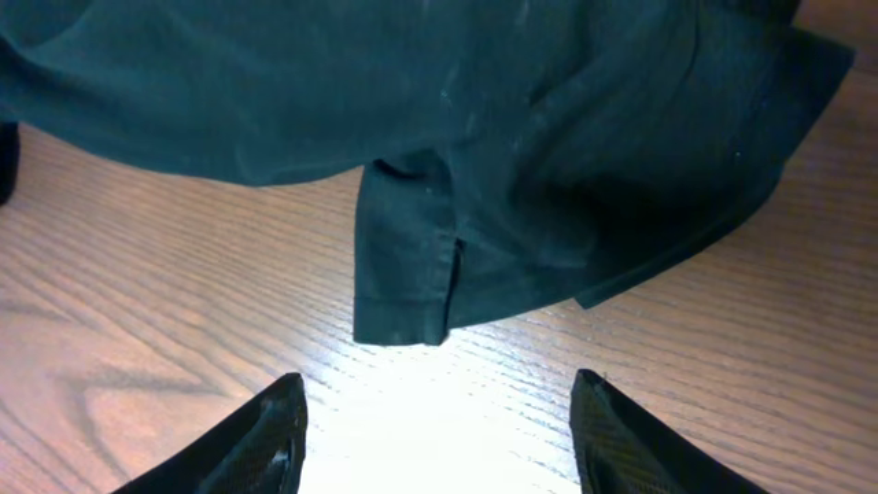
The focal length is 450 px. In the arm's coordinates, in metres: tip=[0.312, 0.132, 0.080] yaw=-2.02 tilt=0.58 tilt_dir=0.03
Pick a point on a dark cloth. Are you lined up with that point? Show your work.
Dark cloth: pixel (578, 129)
Spot straight below the gripper: (501, 347)
Offset right in the picture ≈ 0.032 m
Offset up in the picture ≈ 0.081 m
Picture right, in the arm's axes = (cos(yaw), sin(yaw)) = (cos(-2.02), sin(-2.02)) = (-0.434, -0.901)
Picture up, in the arm's axes = (-sin(yaw), cos(yaw)) = (0.901, -0.434)
Move = offset right * picture right + offset up * picture up = 0.032 * (-0.434, -0.901) + 0.081 * (0.901, -0.434) = (0.059, -0.064) m
Goal = tip + move = (0.312, 0.132) + (0.059, -0.064) = (0.371, 0.068) m
Length of the move = sqrt(0.059^2 + (-0.064)^2) = 0.087 m
Lined up (within 0.02 m)? 0.087 >= 0.02, so no
